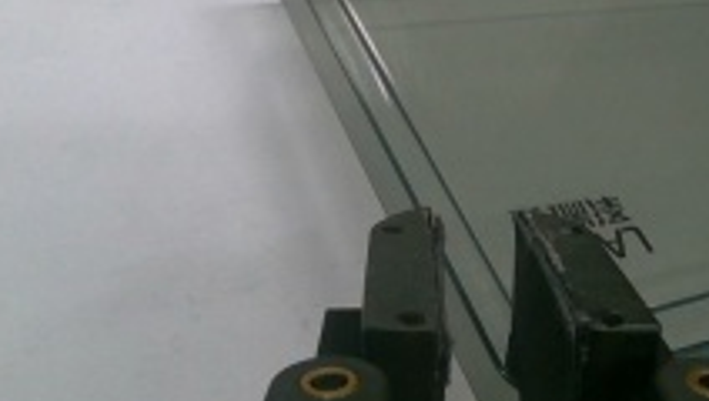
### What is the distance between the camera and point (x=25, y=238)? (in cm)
14.1 centimeters

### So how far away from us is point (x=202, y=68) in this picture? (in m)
0.178 meters

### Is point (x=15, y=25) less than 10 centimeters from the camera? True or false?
False

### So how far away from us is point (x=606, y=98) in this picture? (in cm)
19.5 centimeters

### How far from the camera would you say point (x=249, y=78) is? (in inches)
7.0 inches

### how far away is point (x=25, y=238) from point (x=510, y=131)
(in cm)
11.1 centimeters

